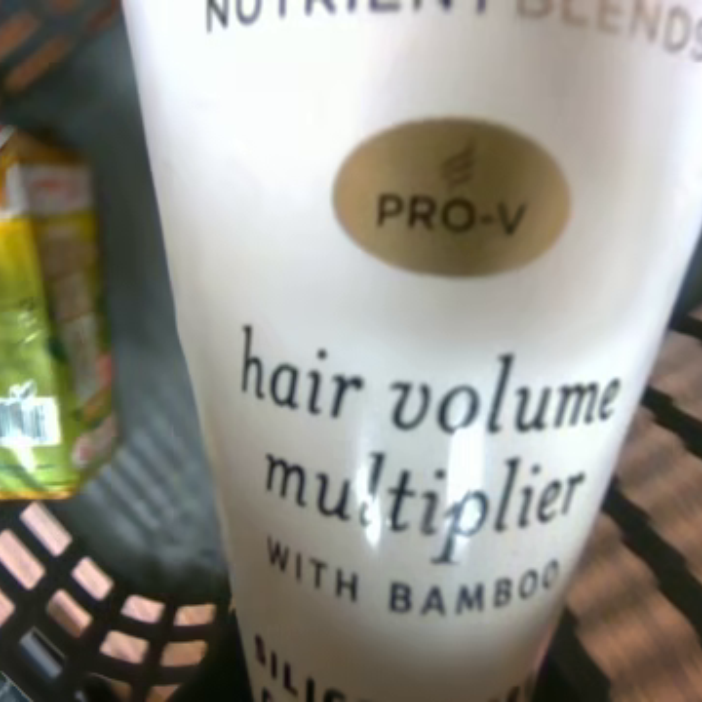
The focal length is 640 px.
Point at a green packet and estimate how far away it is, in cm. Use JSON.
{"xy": [34, 359], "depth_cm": 23.5}
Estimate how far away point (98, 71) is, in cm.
25.5
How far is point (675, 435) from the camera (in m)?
0.223
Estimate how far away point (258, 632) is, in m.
0.066
